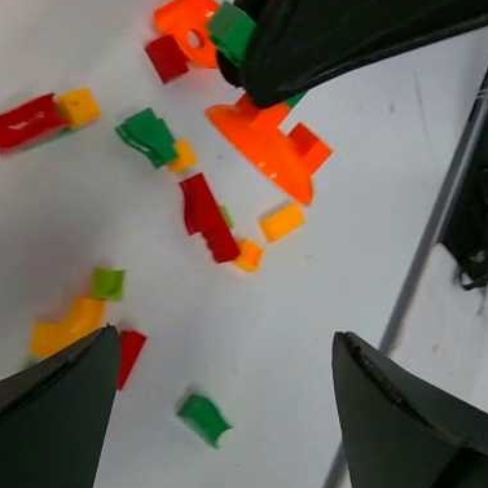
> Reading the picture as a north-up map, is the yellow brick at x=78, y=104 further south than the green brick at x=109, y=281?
No
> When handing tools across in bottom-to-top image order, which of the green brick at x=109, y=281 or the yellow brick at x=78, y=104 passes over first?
The green brick
